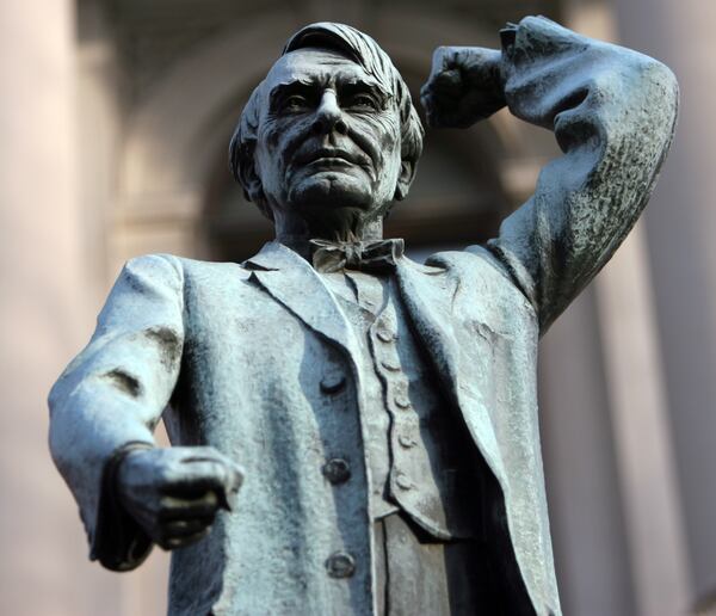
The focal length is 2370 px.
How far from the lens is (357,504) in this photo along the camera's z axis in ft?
9.55

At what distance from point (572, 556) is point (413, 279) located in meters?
10.5

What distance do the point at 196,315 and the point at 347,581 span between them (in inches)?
17.6

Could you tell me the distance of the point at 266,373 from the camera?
304cm

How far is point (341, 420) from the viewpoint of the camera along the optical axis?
2.99 metres

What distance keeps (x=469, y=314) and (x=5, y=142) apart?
8408mm

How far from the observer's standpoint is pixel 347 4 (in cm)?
1578

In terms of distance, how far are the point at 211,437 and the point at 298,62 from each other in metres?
0.63

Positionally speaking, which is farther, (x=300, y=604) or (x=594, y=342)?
(x=594, y=342)

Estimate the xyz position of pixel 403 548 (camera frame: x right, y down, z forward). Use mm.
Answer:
(57, 297, 2934)

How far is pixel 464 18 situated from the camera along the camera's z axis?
52.1 ft

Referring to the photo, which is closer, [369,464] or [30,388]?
[369,464]

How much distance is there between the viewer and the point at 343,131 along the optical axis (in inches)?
130

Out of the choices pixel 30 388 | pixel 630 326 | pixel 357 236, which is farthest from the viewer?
pixel 630 326

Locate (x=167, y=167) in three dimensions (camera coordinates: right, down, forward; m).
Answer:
(-1.23, -0.90, 15.27)

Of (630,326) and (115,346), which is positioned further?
(630,326)

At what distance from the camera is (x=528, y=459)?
3.10 metres

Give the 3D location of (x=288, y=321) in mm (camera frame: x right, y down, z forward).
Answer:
(-92, 18, 3117)

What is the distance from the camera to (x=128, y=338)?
2.97m

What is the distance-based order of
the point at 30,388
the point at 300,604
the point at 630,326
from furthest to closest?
the point at 630,326 → the point at 30,388 → the point at 300,604

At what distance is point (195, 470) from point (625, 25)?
1004cm

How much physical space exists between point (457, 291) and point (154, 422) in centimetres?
58

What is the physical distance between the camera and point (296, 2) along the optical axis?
15.8 metres
